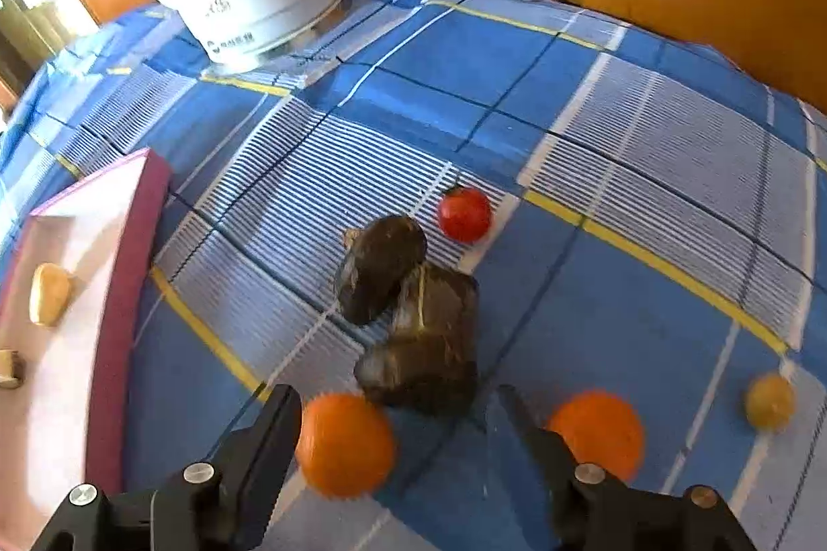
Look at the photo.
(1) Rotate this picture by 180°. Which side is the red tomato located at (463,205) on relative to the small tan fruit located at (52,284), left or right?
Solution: left
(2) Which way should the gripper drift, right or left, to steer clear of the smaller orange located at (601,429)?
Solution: left
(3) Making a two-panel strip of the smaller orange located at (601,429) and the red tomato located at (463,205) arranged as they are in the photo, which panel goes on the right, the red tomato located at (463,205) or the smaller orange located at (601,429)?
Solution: the smaller orange
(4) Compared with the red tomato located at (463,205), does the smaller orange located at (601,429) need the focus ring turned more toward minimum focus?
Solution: yes
